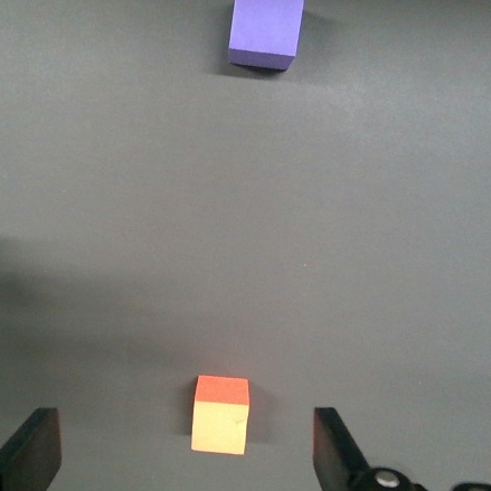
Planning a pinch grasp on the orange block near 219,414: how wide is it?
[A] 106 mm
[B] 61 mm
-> [B] 61 mm
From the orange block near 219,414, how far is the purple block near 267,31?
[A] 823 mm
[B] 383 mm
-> [B] 383 mm
